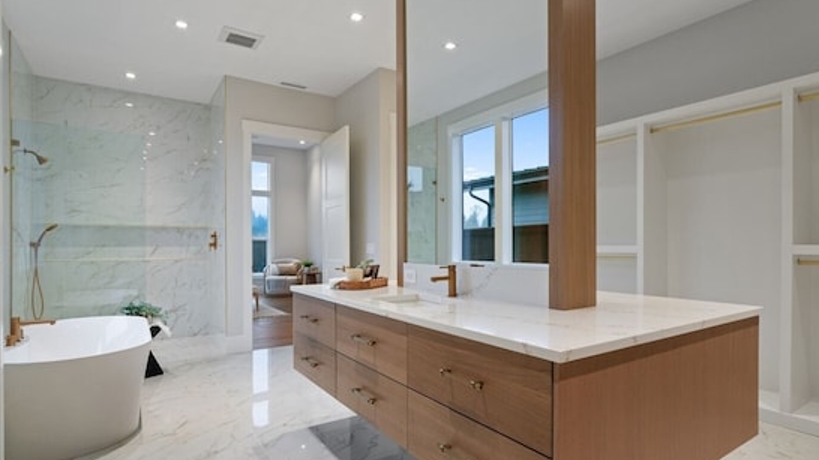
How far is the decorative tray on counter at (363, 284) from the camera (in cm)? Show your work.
Edge pixels: (332, 286), (388, 282)
Physical span ≈ 30.5 cm
Apparent span = √((388 - 332)² + (286 - 282)²) = 56 px
Focal length ≈ 440 px
Distance from the camera = focal length · physical span / apparent span = 440 · 30.5 / 56 = 239.6 cm
